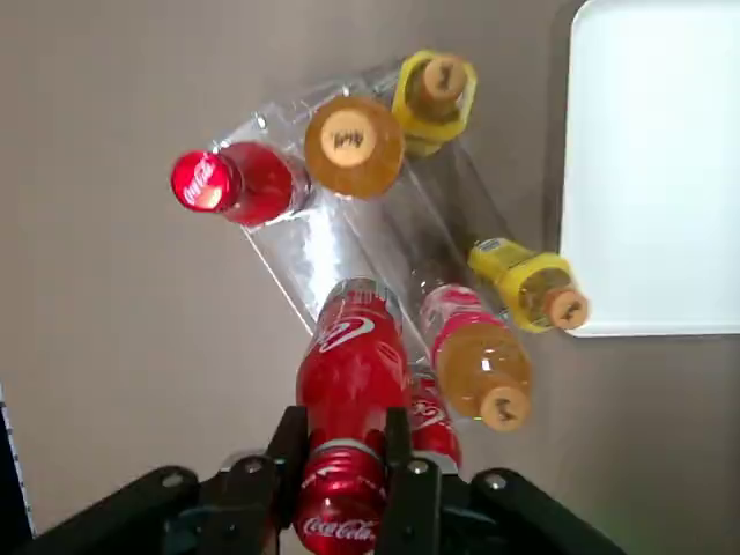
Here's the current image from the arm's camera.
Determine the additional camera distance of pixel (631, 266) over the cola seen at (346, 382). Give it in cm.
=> ~37.9 cm.
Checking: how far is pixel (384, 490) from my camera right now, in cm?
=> ~12.7 cm.
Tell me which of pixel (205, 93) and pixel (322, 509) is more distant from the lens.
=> Pixel (205, 93).
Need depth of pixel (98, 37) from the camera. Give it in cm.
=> ~50.0 cm.
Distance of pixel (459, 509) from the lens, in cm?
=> ~10.0 cm.
